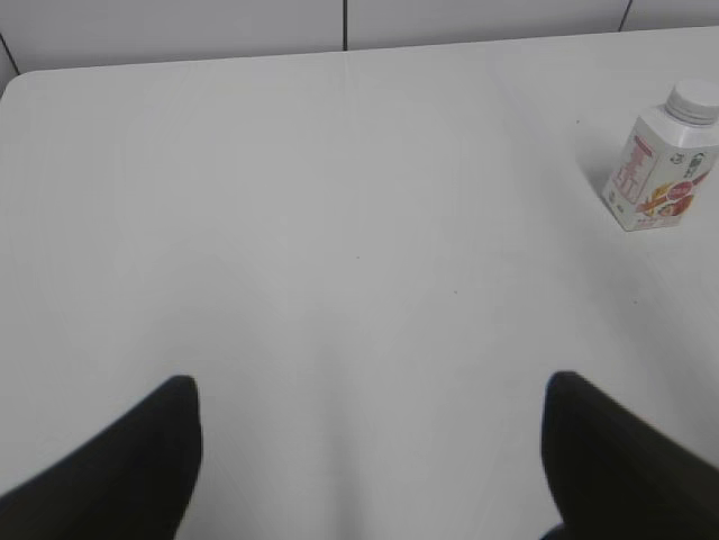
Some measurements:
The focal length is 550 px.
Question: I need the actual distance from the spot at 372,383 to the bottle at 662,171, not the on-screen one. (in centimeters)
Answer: Approximately 23.2 centimetres.

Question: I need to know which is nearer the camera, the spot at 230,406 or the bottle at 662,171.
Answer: The spot at 230,406.

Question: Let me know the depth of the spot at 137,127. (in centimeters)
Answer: Approximately 48.7 centimetres.

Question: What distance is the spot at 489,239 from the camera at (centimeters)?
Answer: Approximately 39.9 centimetres.

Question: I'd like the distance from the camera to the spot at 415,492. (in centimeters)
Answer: Approximately 27.6 centimetres.

